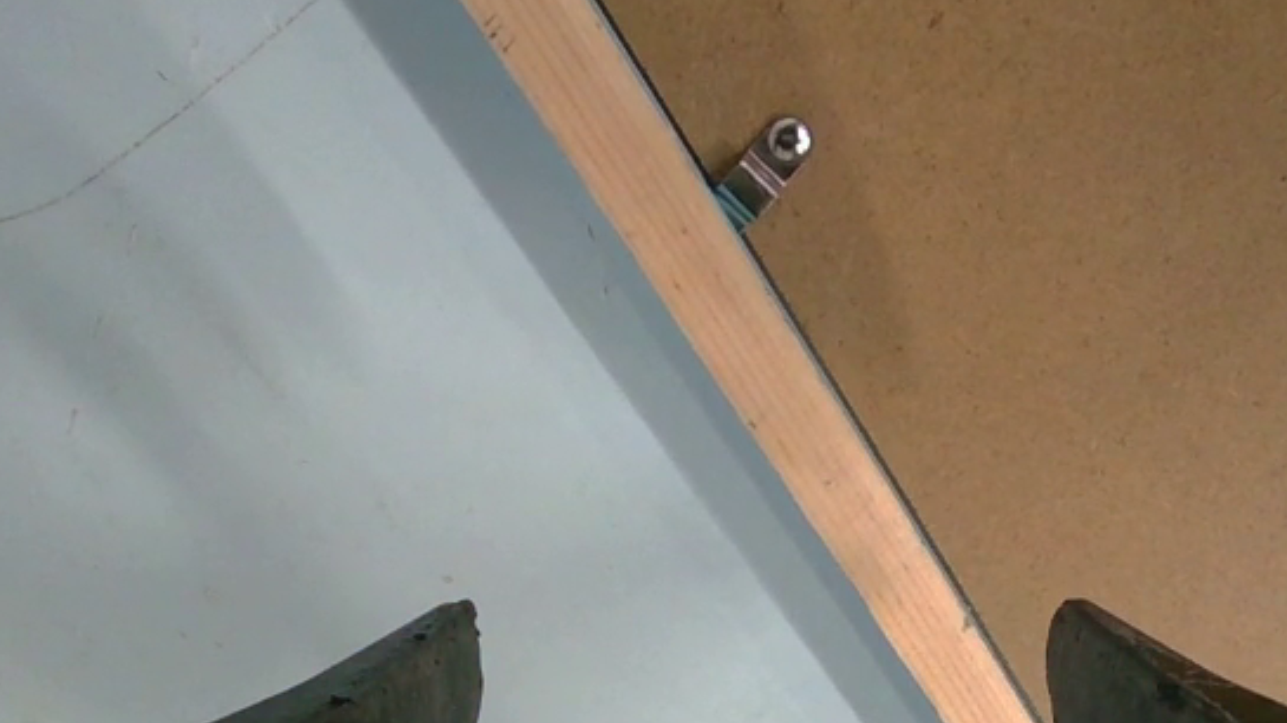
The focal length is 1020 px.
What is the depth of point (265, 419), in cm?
17.5
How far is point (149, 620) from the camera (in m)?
0.190
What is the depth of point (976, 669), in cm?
18.8
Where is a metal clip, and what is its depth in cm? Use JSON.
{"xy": [754, 183], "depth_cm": 15.5}
